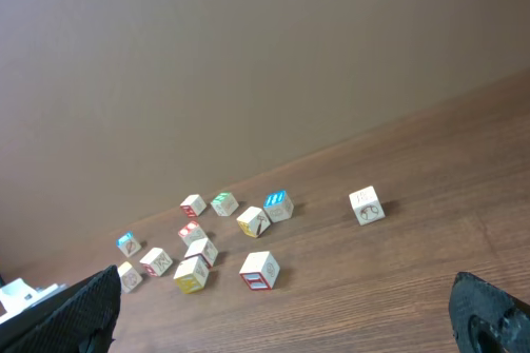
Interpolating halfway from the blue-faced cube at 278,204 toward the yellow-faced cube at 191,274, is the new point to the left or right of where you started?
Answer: left
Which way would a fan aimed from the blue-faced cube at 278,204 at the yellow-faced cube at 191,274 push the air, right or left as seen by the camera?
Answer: left
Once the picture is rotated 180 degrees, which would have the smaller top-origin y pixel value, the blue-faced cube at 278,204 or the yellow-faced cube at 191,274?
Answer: the yellow-faced cube
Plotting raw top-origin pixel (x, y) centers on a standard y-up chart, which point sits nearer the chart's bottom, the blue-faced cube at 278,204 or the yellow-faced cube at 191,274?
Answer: the blue-faced cube
